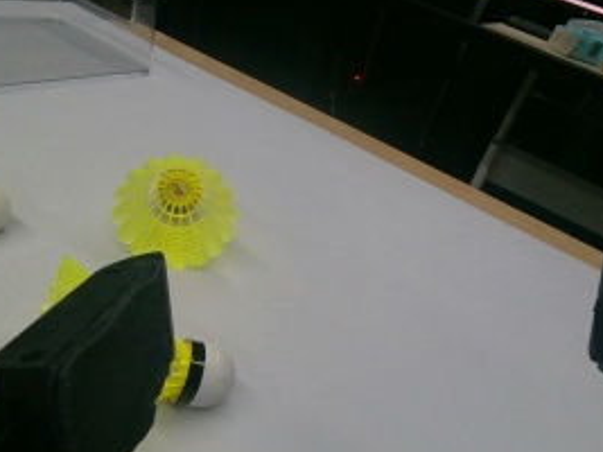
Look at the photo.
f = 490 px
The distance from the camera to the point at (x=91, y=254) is 0.273 meters.
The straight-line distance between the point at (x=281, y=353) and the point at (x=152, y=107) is 0.296 meters.
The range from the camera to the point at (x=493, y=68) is 1.651 meters.
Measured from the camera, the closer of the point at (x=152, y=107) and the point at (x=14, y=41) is the point at (x=14, y=41).
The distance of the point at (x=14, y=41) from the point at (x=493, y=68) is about 1.583 meters.
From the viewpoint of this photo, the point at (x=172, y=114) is 0.454 meters away.
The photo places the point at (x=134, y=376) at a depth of 0.074 meters.
